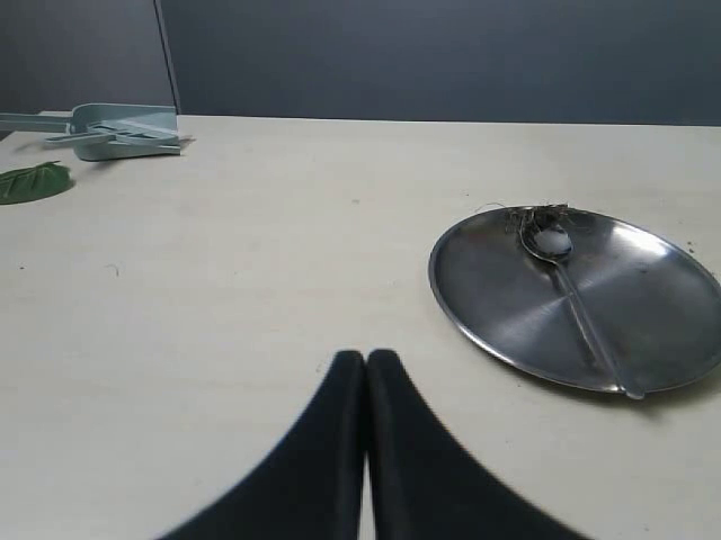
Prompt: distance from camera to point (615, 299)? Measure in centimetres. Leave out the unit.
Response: 39.5

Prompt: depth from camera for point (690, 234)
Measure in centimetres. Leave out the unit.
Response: 47.4

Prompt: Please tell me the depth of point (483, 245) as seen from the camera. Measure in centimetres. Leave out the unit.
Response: 44.7

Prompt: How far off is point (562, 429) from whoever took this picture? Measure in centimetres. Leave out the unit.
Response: 31.0

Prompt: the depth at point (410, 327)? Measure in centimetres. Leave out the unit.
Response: 37.5

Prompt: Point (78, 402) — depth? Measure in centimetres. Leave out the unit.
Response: 32.4

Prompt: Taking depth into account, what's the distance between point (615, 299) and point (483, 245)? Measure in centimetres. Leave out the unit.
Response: 10.3

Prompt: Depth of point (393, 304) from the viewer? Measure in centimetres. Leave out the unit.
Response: 39.5

